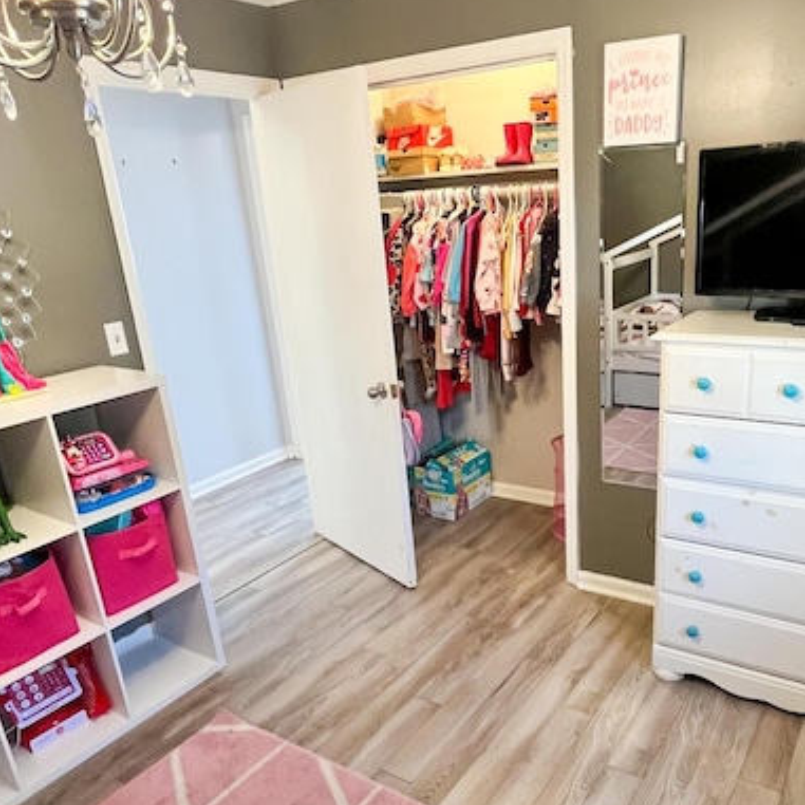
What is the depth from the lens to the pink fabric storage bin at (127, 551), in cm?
229.3
